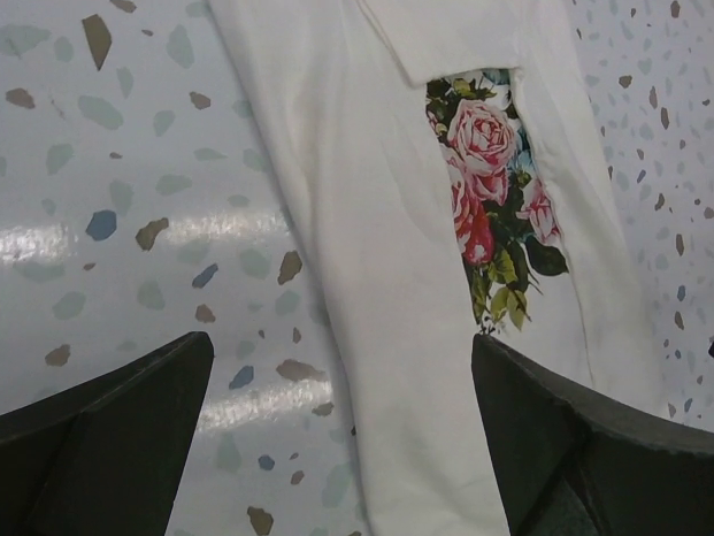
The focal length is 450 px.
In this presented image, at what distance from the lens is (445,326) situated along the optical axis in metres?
0.293

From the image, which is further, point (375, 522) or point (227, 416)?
point (375, 522)

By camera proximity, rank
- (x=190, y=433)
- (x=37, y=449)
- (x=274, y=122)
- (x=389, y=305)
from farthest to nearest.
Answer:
(x=389, y=305), (x=274, y=122), (x=190, y=433), (x=37, y=449)

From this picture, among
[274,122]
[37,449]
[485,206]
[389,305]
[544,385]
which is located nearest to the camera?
[37,449]

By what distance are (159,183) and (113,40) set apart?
7.3cm

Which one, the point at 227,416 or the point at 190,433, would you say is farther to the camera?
the point at 227,416

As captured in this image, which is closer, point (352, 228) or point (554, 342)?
point (352, 228)

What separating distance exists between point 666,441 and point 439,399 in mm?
236

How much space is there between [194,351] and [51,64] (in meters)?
0.172

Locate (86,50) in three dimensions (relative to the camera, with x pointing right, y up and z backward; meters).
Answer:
(-0.131, 0.105, -0.217)

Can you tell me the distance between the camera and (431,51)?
0.981ft

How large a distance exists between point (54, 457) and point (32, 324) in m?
0.163

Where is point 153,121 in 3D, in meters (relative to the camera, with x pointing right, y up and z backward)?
(-0.103, 0.074, -0.228)

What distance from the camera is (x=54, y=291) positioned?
0.680 feet

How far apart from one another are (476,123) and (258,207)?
167 mm

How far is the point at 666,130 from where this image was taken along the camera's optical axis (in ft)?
1.346

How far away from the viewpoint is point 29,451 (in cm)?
6.7

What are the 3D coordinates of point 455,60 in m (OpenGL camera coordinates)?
(0.069, 0.144, -0.308)

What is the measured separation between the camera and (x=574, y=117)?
34.4 centimetres

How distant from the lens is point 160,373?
0.110 metres

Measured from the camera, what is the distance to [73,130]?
0.213 m

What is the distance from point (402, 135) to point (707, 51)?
39.1 centimetres

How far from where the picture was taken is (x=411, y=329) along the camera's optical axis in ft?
0.924
